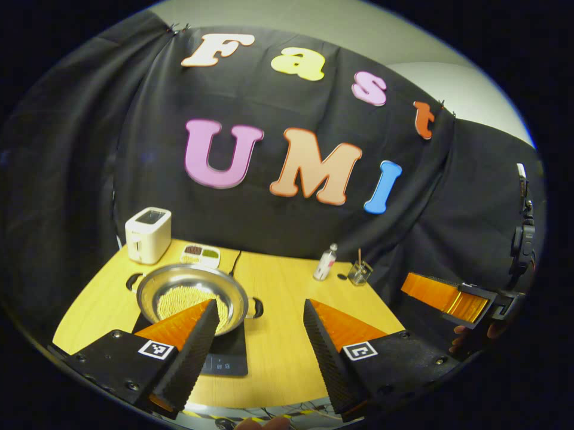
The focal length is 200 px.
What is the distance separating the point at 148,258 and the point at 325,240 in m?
0.79

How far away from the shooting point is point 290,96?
0.65 metres

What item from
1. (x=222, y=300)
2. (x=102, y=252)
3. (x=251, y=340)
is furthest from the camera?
(x=102, y=252)

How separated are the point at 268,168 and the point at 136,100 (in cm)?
71.0

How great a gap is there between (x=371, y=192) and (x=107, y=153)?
122.9 centimetres

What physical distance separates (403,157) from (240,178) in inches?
33.04

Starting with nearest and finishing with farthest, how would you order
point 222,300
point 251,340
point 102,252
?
point 251,340, point 222,300, point 102,252

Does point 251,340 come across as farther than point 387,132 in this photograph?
No

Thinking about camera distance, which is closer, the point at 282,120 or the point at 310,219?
the point at 282,120

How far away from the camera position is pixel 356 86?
0.67 metres

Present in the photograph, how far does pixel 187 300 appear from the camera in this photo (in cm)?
41.5

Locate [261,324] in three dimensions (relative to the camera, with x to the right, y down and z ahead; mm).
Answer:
(-63, 364, 471)

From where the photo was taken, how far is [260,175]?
753mm

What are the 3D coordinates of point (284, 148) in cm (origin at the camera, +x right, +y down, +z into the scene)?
(-0.5, -30.4, 72.7)

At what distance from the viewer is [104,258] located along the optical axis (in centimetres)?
61.0

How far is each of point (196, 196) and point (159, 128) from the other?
377 mm

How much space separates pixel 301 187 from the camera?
0.80m

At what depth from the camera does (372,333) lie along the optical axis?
0.09 m

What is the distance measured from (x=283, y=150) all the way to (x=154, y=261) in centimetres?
69.6

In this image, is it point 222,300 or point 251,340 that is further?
point 222,300

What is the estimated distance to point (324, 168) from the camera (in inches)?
30.75

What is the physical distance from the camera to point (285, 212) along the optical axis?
0.84 meters

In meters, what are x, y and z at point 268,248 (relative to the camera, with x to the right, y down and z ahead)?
(-0.085, 0.183, 0.893)
